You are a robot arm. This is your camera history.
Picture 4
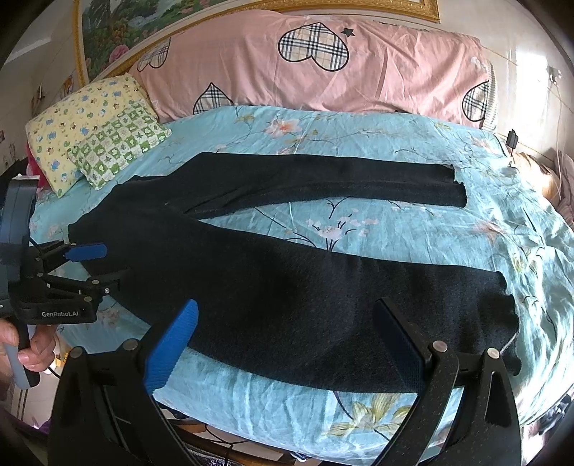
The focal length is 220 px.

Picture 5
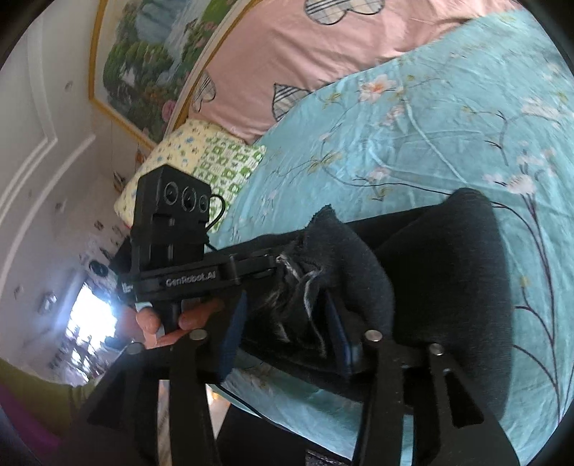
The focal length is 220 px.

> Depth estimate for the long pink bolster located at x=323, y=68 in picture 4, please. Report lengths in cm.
Around 51cm.
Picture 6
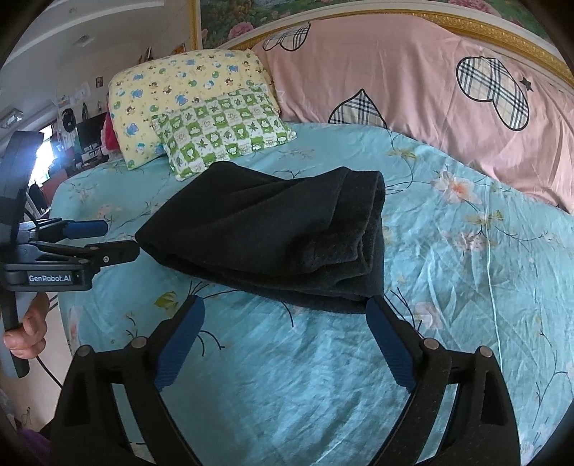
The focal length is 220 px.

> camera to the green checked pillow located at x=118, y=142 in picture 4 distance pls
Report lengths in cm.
I'd say 53cm.
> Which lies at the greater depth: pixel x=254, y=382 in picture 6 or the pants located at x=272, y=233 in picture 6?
The pants located at x=272, y=233 in picture 6 is deeper.
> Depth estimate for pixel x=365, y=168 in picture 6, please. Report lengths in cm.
Roughly 40cm from the viewpoint.
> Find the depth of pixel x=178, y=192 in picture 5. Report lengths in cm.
17cm or so.
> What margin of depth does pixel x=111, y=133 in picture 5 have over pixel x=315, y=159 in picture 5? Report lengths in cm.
By about 106cm.
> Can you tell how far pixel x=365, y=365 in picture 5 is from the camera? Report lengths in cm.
Maybe 7cm.
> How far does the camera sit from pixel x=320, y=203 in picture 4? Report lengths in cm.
I'd say 28cm.
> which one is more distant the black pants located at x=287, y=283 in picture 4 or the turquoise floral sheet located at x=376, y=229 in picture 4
That would be the turquoise floral sheet.
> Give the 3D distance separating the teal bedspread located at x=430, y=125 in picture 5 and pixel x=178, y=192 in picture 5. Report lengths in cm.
It's about 29cm.
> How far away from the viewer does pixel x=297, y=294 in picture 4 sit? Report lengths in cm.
Approximately 17cm.
